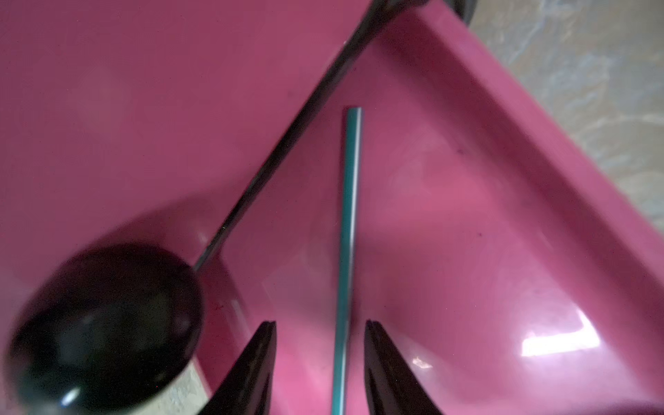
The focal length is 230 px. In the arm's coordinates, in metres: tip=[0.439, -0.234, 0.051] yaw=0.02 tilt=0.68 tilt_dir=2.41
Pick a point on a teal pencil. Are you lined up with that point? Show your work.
Teal pencil: at (353, 118)
Where the gripper would land if lowered straight down: (341, 317)
Gap right in the image: about 0.008 m
Gap up in the image: about 0.084 m
Image right, in the arm's axes = (cos(yaw), sin(yaw)) = (cos(0.02), sin(0.02)) = (1.000, 0.020)
Image up, in the arm's axes = (-sin(yaw), cos(yaw)) = (-0.020, 1.000)
Move = gap right * image right + gap up * image up = 0.008 * (1.000, 0.020) + 0.084 * (-0.020, 1.000) = (0.006, 0.084) m
Target = tip + move = (0.439, -0.234) + (0.006, 0.084) = (0.445, -0.150) m
Distance to move = sqrt(0.006^2 + 0.084^2) = 0.084 m
Lined up (within 0.02 m)? 0.084 >= 0.02, so no
